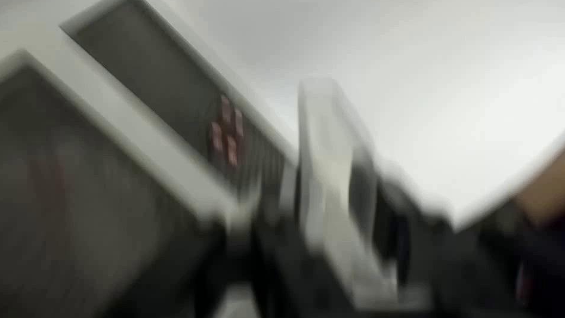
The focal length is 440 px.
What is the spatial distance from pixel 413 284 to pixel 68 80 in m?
0.371

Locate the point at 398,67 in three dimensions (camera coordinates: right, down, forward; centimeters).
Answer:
(16.7, -13.3, 64.7)

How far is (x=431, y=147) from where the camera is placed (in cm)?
71.1

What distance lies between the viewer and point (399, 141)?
2.313 feet

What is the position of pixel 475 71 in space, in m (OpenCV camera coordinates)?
(0.276, -0.127, 0.652)

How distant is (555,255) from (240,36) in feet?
1.807

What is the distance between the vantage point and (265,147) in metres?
0.618

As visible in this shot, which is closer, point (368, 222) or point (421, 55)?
point (368, 222)

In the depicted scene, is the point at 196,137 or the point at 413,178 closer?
the point at 196,137

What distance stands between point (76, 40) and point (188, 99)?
14.9cm

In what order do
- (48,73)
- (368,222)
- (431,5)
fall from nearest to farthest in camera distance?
(368,222), (48,73), (431,5)

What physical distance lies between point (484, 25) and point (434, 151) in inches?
7.83

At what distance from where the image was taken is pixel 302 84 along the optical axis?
0.649 meters

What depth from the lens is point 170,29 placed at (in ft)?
1.969

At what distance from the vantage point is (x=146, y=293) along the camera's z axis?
0.094 m

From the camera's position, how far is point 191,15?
60.3 centimetres

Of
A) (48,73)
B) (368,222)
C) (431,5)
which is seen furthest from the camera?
(431,5)

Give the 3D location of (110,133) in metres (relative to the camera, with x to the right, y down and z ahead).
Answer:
(-0.158, -0.023, 0.389)

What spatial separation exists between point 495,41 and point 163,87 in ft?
1.513

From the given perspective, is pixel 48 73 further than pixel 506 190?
No

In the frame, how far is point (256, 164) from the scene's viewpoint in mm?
565

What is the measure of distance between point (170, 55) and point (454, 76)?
40.6 centimetres

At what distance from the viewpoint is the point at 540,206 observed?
105.6 centimetres
